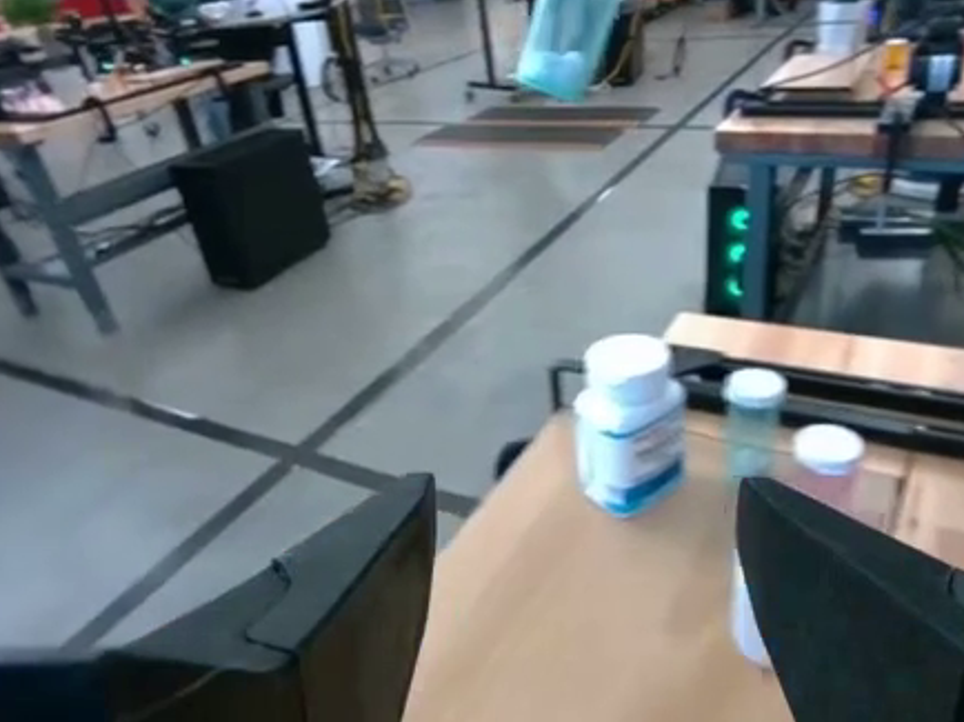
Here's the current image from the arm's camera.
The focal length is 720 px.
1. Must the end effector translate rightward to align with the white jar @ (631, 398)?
Yes
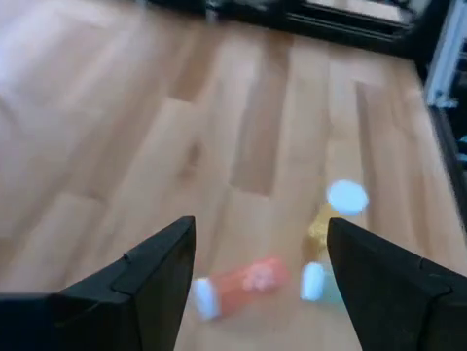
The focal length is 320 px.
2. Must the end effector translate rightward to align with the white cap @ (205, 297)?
No
